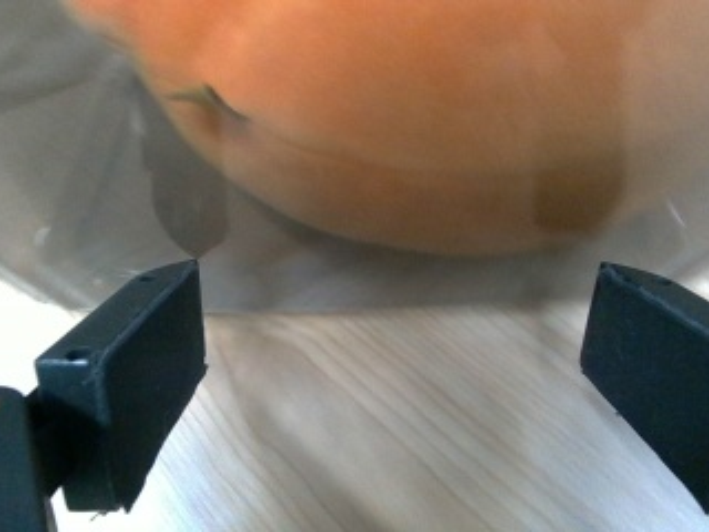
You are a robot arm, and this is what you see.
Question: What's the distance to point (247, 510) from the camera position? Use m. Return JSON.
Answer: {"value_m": 0.106}

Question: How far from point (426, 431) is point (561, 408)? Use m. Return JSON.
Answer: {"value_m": 0.034}

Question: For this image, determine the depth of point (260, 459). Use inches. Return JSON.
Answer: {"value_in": 4.4}

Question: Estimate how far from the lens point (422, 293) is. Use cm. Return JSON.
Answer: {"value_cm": 13.5}

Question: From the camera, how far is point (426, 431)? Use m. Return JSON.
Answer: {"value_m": 0.115}

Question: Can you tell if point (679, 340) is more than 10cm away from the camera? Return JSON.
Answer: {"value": false}

